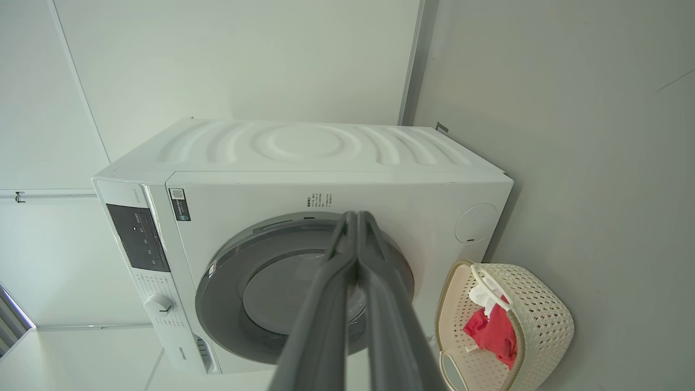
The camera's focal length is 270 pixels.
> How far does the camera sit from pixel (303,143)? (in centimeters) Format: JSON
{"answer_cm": 66.7}
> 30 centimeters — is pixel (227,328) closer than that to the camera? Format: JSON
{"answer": false}
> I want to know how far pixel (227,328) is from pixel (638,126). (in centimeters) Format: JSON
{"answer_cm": 82.7}
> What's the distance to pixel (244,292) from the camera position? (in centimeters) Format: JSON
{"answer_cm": 57.6}
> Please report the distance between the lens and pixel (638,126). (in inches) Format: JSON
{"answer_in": 13.9}
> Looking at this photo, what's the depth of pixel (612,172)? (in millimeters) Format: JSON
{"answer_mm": 384}
